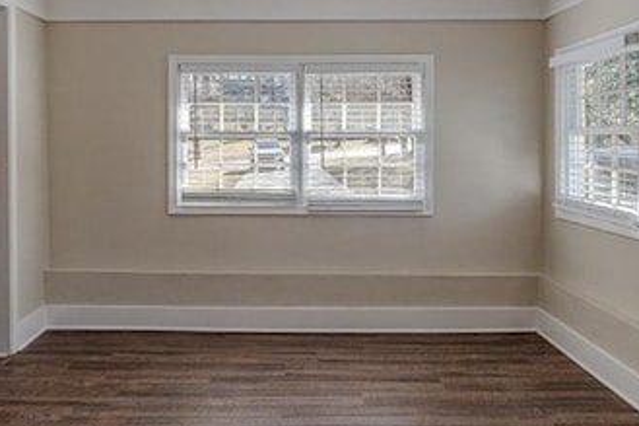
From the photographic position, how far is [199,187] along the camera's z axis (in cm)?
514

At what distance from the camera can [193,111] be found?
16.7ft

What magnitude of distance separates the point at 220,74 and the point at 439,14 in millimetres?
1685

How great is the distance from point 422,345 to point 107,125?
2.78 meters

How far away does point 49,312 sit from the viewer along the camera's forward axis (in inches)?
201

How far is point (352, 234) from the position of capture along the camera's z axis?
515 cm

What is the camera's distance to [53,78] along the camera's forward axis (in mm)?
5023

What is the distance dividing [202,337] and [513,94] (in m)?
2.88

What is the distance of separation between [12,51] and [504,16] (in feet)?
11.3

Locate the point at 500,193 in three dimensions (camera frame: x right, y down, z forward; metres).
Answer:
(1.34, -0.15, 5.13)

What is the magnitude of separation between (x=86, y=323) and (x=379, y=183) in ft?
7.96

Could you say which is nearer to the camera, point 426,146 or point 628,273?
point 628,273

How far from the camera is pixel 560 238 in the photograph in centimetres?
484

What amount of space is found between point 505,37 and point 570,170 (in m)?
1.09

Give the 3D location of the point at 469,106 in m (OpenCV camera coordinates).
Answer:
(1.11, -0.80, 5.07)

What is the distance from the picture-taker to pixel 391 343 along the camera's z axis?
4.87m

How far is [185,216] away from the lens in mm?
5128

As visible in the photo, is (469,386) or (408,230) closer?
(469,386)

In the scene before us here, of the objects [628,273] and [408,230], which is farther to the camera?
[408,230]

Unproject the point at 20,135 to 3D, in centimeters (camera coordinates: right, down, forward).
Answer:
(-201, -53, 453)

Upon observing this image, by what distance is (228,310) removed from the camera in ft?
16.9
